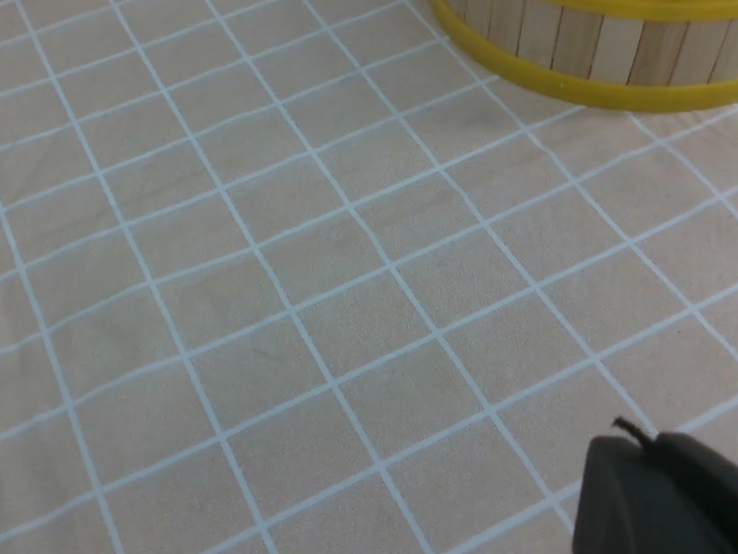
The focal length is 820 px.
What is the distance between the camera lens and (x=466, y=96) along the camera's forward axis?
41.8cm

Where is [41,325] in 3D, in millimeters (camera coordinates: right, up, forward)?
(-139, -21, 344)

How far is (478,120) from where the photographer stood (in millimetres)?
409

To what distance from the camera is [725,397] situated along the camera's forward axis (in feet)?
1.05

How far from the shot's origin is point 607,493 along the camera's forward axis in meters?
0.10

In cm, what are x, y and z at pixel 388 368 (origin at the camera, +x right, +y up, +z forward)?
(0.8, -3.6, 32.9)

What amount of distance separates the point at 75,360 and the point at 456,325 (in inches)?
6.20

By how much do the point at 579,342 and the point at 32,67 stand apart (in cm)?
31.9

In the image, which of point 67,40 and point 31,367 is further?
point 67,40

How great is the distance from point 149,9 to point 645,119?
0.902 ft

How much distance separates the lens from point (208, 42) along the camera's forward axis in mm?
450

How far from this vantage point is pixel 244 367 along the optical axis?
33.1cm

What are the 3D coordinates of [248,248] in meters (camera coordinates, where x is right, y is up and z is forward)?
(-0.054, 0.013, 0.366)

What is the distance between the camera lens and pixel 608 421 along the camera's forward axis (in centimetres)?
31.4

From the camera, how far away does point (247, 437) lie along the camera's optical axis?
313 millimetres

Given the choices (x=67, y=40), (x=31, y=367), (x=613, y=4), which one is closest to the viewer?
(x=31, y=367)

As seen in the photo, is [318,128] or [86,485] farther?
[318,128]

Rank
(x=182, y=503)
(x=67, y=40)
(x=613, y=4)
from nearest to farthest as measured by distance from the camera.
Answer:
(x=182, y=503) → (x=613, y=4) → (x=67, y=40)

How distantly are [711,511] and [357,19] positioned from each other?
401 mm

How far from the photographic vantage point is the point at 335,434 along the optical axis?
31.3 centimetres

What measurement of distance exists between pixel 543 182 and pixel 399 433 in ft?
0.47

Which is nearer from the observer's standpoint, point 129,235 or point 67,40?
point 129,235

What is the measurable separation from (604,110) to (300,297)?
0.584 feet
